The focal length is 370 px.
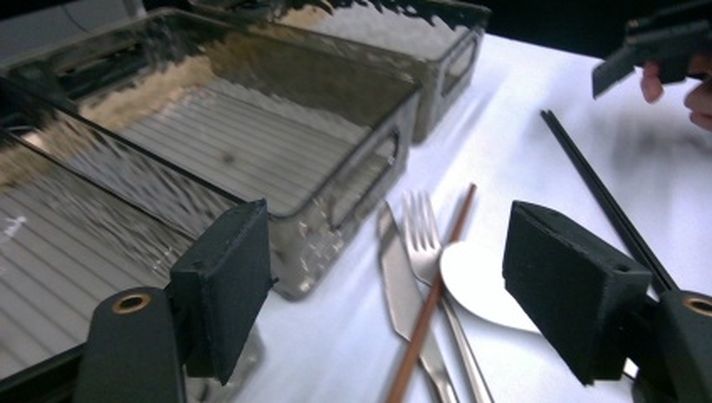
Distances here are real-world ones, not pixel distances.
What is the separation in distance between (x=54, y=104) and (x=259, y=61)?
15.5 centimetres

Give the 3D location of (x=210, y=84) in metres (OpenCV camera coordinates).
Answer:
(-0.151, -0.121, 0.377)

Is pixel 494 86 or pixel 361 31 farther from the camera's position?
pixel 361 31

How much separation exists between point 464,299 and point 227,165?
208 mm

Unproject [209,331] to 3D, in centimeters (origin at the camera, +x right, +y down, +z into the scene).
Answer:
(-2.8, 2.4, 6.8)

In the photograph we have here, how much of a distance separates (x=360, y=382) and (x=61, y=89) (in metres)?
0.315

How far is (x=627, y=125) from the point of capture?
361mm

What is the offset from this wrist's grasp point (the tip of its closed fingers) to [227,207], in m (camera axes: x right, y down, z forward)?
(-0.072, -0.005, 0.063)

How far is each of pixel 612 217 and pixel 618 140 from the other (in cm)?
11.5

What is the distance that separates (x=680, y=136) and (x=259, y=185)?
399 mm

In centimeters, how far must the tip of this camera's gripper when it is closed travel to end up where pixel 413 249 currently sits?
13.1

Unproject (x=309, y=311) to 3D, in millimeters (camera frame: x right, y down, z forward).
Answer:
(-27, 64, 212)

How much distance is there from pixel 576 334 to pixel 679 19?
0.330m

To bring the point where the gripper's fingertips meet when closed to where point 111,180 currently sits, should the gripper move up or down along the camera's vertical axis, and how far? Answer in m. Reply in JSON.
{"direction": "up", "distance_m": 0.022}

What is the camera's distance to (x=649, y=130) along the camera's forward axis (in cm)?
35.6

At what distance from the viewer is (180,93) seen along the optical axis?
1.217ft

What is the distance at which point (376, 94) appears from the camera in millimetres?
276

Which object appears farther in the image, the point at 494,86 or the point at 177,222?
the point at 494,86

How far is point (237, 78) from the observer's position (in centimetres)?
34.8

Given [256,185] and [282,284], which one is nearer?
[282,284]

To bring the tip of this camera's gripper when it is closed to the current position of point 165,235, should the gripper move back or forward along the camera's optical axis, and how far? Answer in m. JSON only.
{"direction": "forward", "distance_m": 0.050}

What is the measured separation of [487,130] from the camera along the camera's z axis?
34.7 cm

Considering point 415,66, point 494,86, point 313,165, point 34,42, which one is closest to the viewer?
point 415,66

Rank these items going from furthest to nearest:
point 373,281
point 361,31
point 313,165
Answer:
point 361,31 → point 313,165 → point 373,281

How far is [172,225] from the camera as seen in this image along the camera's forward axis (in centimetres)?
15.4

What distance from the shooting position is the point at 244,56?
325mm

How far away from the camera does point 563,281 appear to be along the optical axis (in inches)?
3.02
